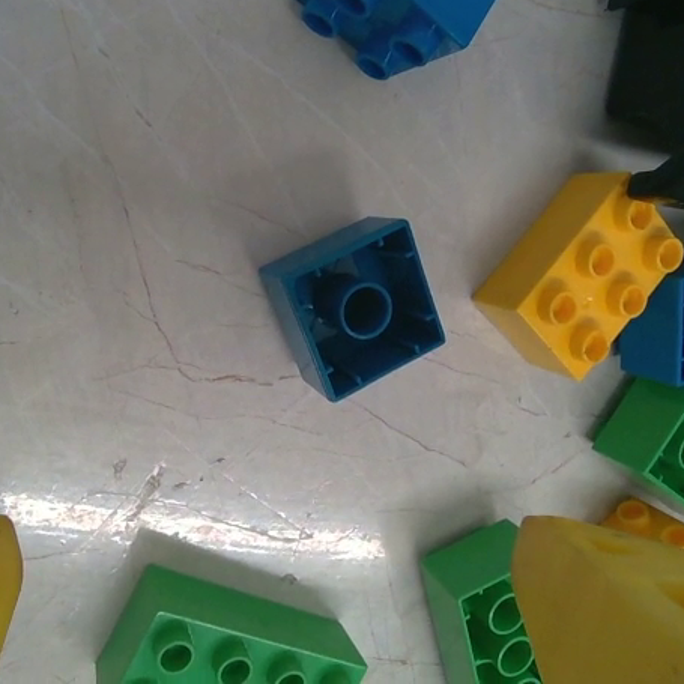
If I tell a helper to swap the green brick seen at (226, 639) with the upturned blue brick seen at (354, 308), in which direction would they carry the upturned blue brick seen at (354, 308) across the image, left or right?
Left.
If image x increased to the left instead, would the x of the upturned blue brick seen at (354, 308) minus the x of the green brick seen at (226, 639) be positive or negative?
Negative.
